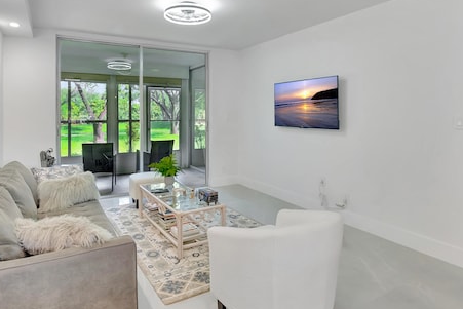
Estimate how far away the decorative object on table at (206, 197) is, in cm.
315.6
